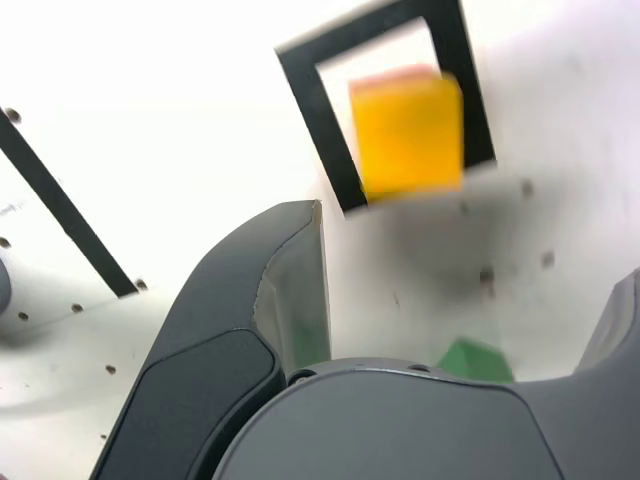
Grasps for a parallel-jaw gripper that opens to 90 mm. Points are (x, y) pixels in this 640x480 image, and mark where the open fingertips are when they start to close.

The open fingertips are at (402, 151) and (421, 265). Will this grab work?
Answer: No

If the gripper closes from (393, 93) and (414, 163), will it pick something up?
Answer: No

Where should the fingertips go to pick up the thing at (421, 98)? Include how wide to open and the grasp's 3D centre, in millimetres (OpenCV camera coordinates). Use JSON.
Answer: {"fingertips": [[336, 142], [469, 117]], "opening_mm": 70, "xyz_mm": [45, -59, 207]}

